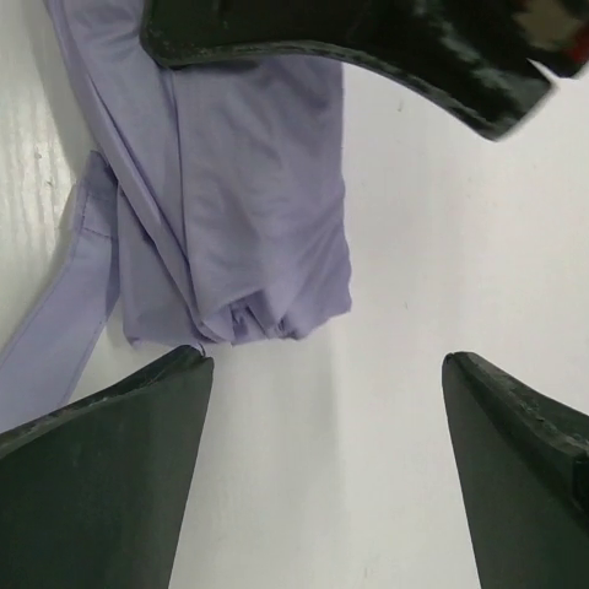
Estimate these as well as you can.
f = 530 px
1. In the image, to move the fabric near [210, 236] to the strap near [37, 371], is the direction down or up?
Down.
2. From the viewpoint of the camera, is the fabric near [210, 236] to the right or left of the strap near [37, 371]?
Right.
